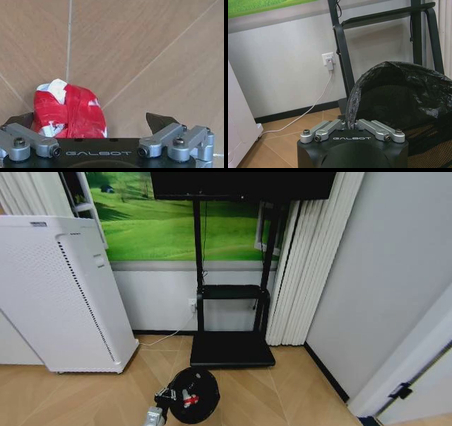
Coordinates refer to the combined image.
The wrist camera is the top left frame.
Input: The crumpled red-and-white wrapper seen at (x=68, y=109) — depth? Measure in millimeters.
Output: 199 mm from the camera.
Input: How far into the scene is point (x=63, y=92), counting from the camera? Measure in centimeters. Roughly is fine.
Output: I'd estimate 21 cm.
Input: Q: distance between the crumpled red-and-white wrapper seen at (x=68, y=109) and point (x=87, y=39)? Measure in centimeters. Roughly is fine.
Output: My estimate is 11 cm.
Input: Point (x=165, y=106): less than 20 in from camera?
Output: yes
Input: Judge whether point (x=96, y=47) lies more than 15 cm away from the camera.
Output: yes
